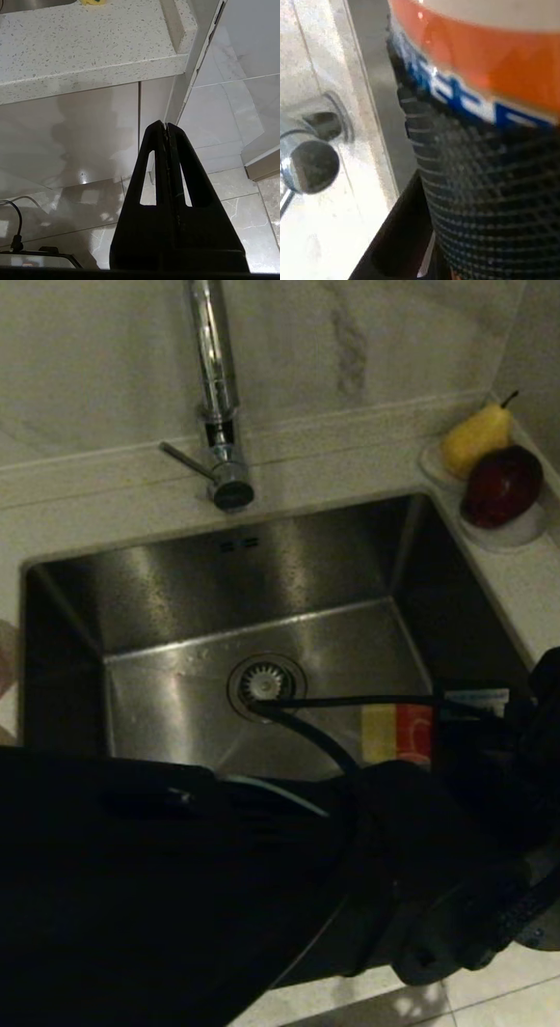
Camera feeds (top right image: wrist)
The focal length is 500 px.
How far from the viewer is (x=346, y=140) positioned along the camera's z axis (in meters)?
0.501

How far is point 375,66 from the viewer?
42.7cm

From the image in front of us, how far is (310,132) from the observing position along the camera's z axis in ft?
1.420

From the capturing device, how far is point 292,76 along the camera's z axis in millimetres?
507

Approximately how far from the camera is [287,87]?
507 mm

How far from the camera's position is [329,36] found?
44.2 cm

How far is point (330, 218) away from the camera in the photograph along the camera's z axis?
57.5 cm
